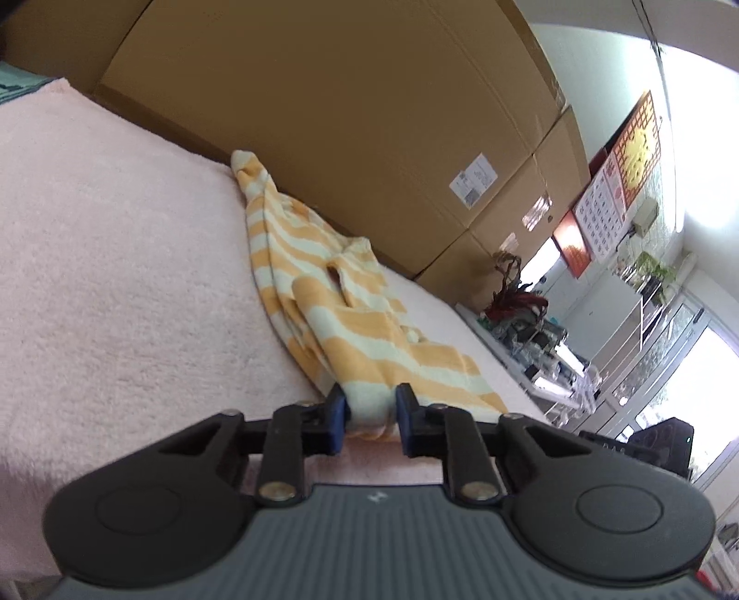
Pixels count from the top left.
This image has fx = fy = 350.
Find out if pixel <655, 411> is farther than 0.7 m from the camera
a) No
b) Yes
b) Yes
I want to know how far pixel <367, 225> is from the camera.
a) 2.456 m
b) 0.278 m
c) 1.188 m
d) 0.575 m
d) 0.575 m
How do pixel <414, 434> and pixel <486, 19> compare, which is closer to the camera?
a) pixel <414, 434>
b) pixel <486, 19>
a) pixel <414, 434>
Please tell me the depth of pixel <342, 76> as seen from the camera.
a) 0.212 m
b) 0.392 m
c) 0.114 m
b) 0.392 m
Has pixel <266, 220> got more than 0.1 m of space between it and the camera?
a) Yes
b) No
a) Yes
what depth is pixel <557, 130> at
a) 2.032 m
b) 0.601 m
c) 1.105 m
d) 0.327 m
b) 0.601 m
